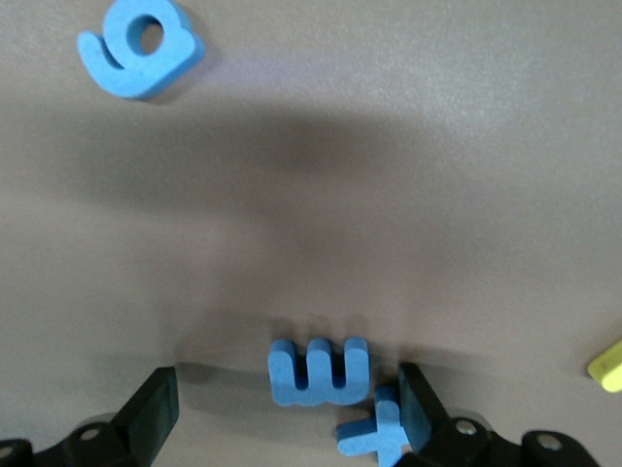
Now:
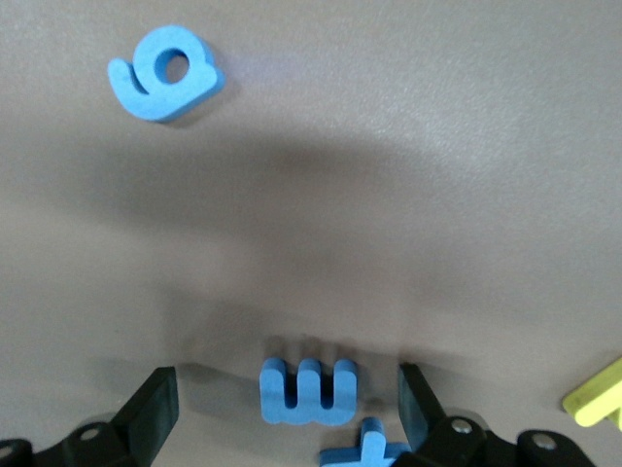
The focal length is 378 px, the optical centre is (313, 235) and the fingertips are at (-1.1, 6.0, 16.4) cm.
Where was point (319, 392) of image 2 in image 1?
[330, 372]
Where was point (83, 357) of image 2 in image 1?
[83, 354]
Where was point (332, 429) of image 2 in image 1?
[347, 406]
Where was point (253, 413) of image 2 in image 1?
[264, 397]
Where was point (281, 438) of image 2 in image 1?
[295, 418]
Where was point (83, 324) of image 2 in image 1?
[83, 318]
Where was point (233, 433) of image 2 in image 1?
[246, 417]
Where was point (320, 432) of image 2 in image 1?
[334, 410]
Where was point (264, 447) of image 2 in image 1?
[279, 428]
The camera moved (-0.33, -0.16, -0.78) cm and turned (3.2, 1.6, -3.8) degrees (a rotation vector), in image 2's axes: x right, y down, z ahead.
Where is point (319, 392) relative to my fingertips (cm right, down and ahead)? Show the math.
Match in image 1: (330, 372)
Lens distortion: small
Without the rotation = (330, 372) rotated by (-3.2, -1.6, 3.8) degrees = (310, 397)
Shift in x = 310 - 319 = -9 px, too small to triangulate
Depth by eye: about 13.7 cm
Right of the camera = (x - centre x) * depth / focal length = (319 - 313) * 13.7 / 378 = 0.2 cm
Down from the camera = (y - centre y) * depth / focal length = (392 - 235) * 13.7 / 378 = 5.7 cm
From the fingertips = (right, down, depth) - fingertips = (0.2, 5.7, 13.7) - (-1.1, 6.0, 16.4) = (1.3, -0.3, -2.7) cm
If I closed now, would that point be between the fingertips? maybe
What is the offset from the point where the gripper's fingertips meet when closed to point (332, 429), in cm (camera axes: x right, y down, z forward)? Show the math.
Match in image 1: (347, 406)
Lens distortion: small
Without the rotation = (347, 406) rotated by (-3.2, -1.6, 3.8) degrees = (325, 433)
Shift in x = 325 - 332 = -7 px, too small to triangulate
Depth by eye: about 15.1 cm
Right of the camera = (x - centre x) * depth / focal length = (332 - 313) * 15.1 / 378 = 0.8 cm
Down from the camera = (y - centre y) * depth / focal length = (429 - 235) * 15.1 / 378 = 7.7 cm
From the fingertips = (right, down, depth) - fingertips = (0.8, 7.7, 15.1) - (-1.1, 6.0, 16.4) = (1.9, 1.7, -1.3) cm
If I closed now, would that point be between the fingertips? maybe
